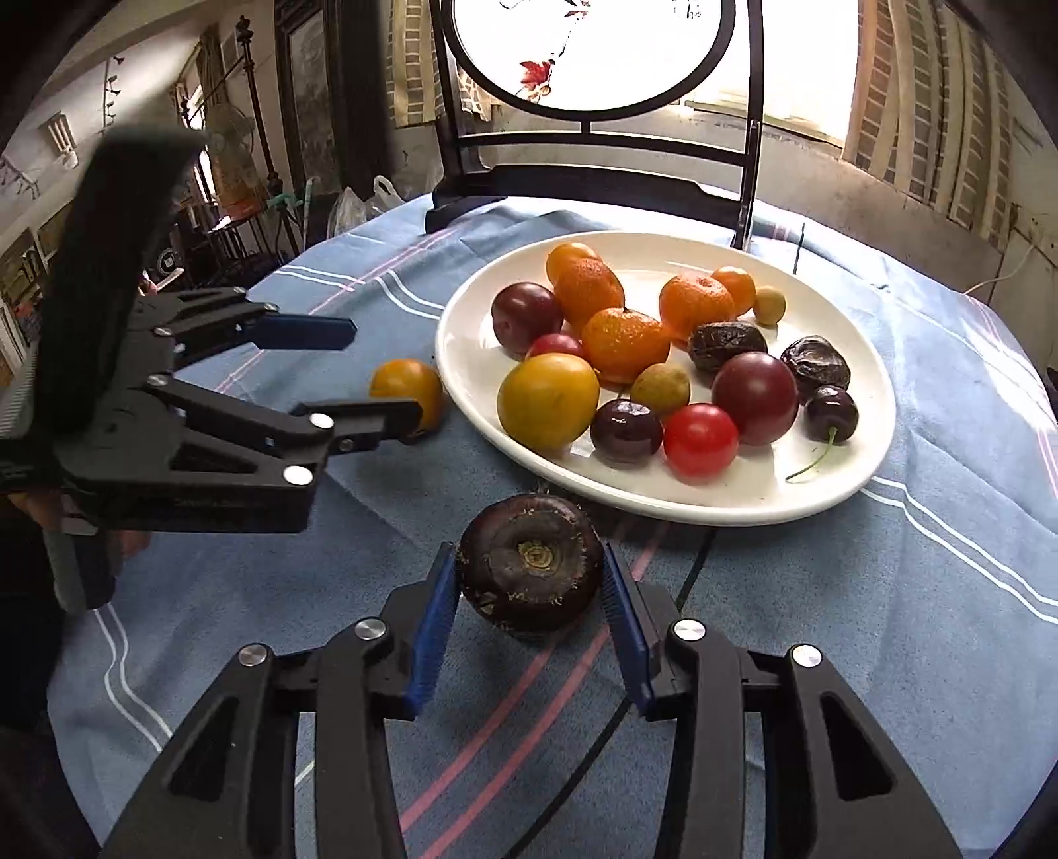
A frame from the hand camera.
distance camera the cherry tomato at (699, 433)
Give it in cm.
Answer:
The range from the camera to the cherry tomato at (699, 433) is 14.5 centimetres.
From this photo, how wide is the dark round fruit at (530, 553)? Give it in cm.
Answer:
Side to side, the width of the dark round fruit at (530, 553) is about 4.2 centimetres.
Can you tell me whether the orange at (622, 341) or the dark round fruit at (530, 553) is closer to the camera?
Answer:
Of the orange at (622, 341) and the dark round fruit at (530, 553), the shallower in depth is the dark round fruit.
Let me know the depth of the plate at (751, 493). Give it in cm.
Answer:
From where the picture was taken, the plate at (751, 493) is about 14.9 centimetres away.
Can you measure the cherry tomato at (699, 433) to the plate at (751, 493)? Give it in cm.
Answer:
The estimated distance from the plate at (751, 493) to the cherry tomato at (699, 433) is 3.6 centimetres.
